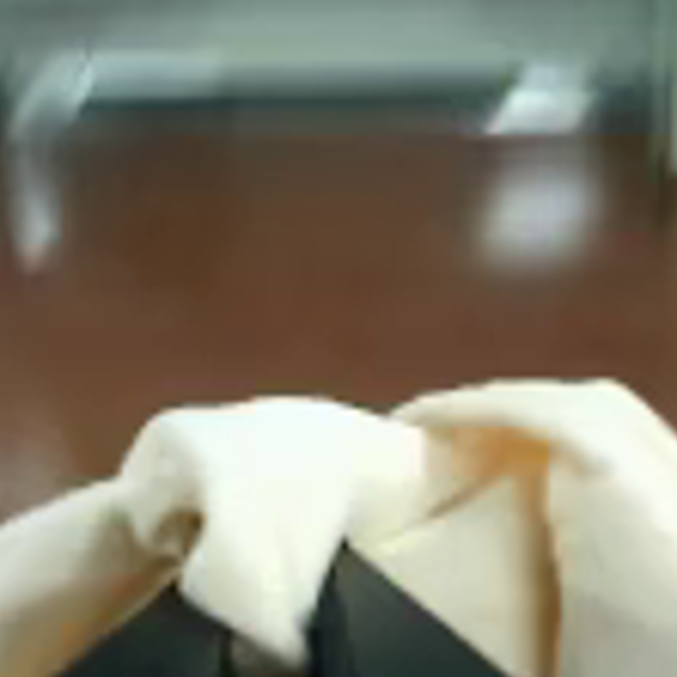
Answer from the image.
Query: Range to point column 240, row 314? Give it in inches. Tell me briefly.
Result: 37.4 in.
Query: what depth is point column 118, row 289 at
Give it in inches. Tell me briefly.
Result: 38.5 in, roughly.
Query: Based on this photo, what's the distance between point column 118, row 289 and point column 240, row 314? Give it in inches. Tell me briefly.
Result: I'd say 3.7 in.
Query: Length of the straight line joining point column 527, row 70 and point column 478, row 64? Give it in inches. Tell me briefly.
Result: roughly 1.6 in
